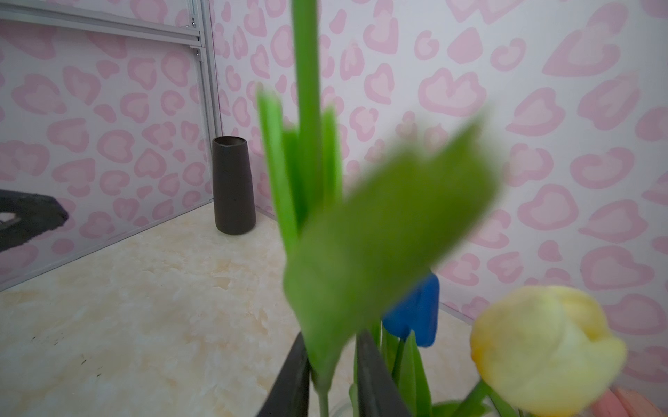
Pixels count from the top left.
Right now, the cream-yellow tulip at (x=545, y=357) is 2.8 inches from the gripper tips.
